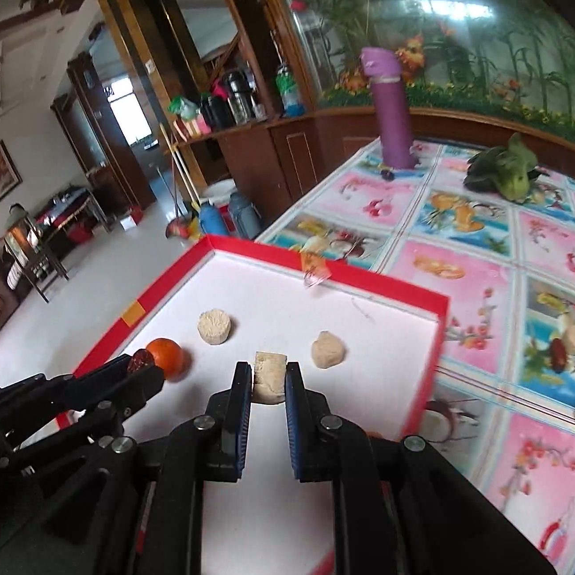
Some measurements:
Width across the pale round chunk located at (215, 322), please. In centimetres, please. A rough figure will do. Answer: 3 centimetres.
What is the depth value of the pale round chunk located at (215, 322), in centimetres? A rough figure will do. Answer: 22 centimetres.
Based on this photo, what's the distance between the purple bottle located at (394, 90) and the pale round chunk located at (215, 322), in centimetres? A rough figure will do. Answer: 43 centimetres.
